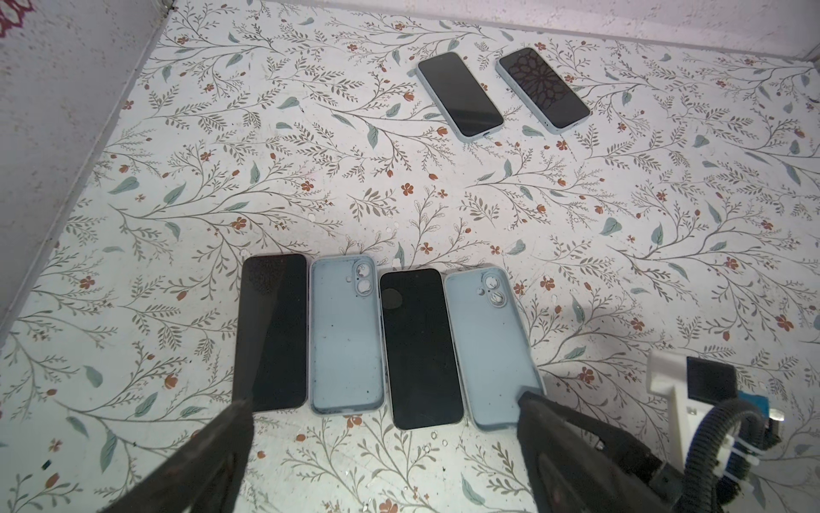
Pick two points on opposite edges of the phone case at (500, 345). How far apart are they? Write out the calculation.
Real span ≈ 8.2 cm
Endpoints: (456, 355), (528, 340)
Apparent span = sqrt((528 - 456)^2 + (355 - 340)^2) = 74 px
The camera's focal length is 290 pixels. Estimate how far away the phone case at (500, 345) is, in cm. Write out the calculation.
Distance = focal length * real span / apparent span = 290 * 8.2 / 74 = 32.1 cm
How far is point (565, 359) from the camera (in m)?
0.307
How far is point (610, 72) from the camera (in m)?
0.470
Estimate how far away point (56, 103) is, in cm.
37.2
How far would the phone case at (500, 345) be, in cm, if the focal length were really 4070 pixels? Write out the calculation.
Distance = focal length * real span / apparent span = 4070 * 8.2 / 74 = 451.0 cm
